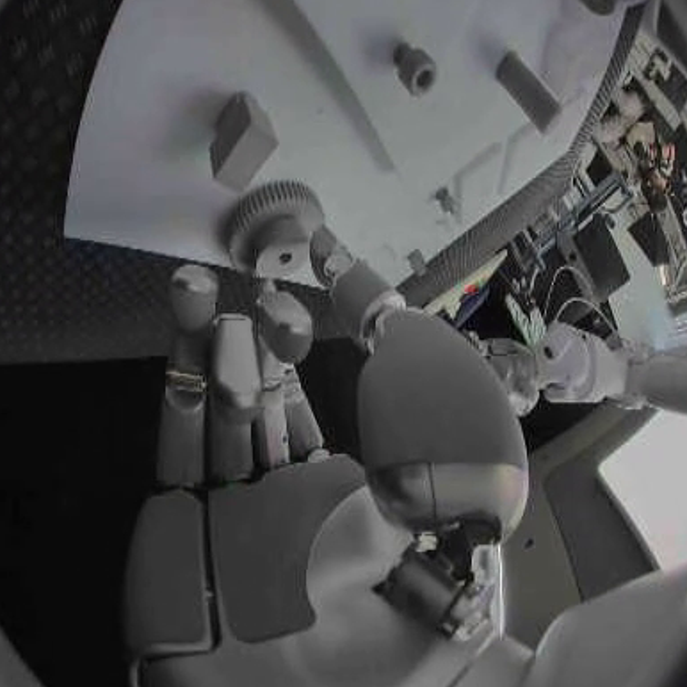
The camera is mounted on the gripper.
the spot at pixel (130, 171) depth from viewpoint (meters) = 0.06
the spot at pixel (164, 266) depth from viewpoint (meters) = 0.11
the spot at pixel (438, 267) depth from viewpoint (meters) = 0.42
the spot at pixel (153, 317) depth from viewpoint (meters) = 0.14
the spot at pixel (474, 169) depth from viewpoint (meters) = 0.17
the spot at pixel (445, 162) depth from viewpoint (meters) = 0.15
